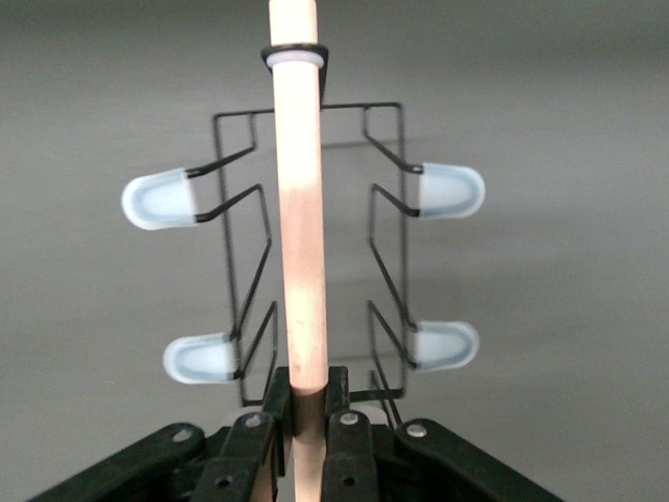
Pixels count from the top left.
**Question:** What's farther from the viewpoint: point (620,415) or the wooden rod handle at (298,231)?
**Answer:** Point (620,415).

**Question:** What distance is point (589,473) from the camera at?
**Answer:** Roughly 20.4 inches.

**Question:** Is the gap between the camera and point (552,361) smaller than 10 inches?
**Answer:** Nope.

